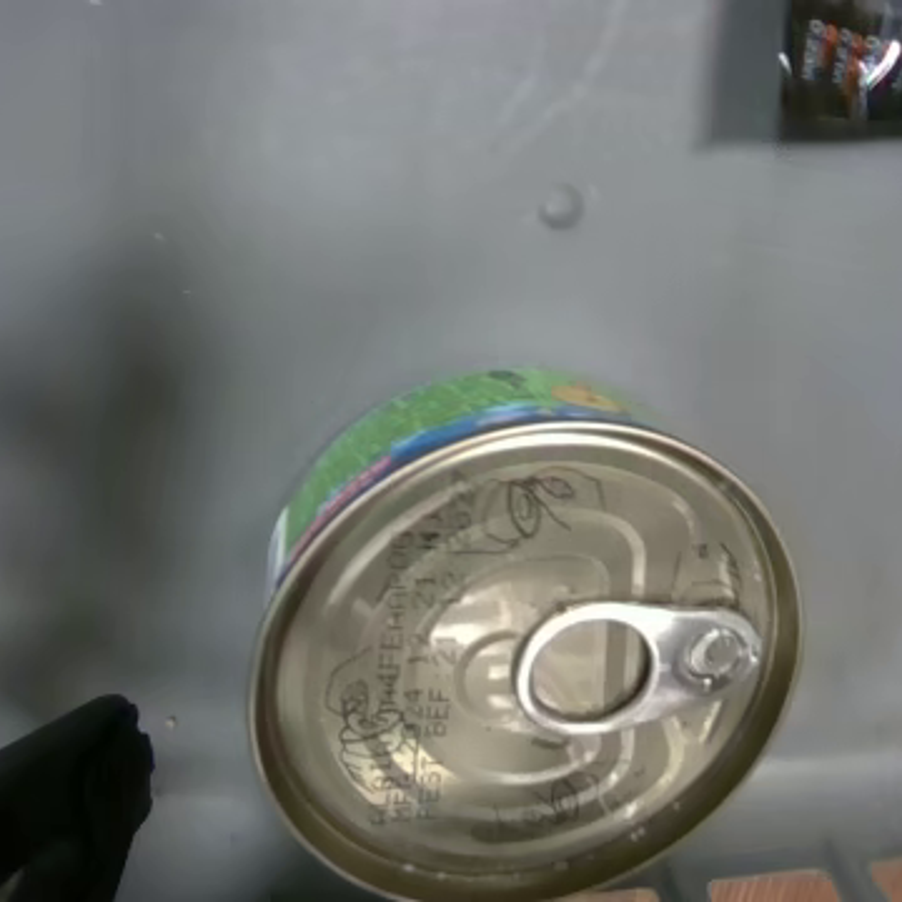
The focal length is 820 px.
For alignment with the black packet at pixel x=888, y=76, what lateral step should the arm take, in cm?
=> right by 4.9 centimetres
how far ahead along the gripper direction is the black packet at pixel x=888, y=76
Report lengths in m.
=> 0.058 metres
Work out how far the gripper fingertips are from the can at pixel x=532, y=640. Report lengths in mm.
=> 14 millimetres
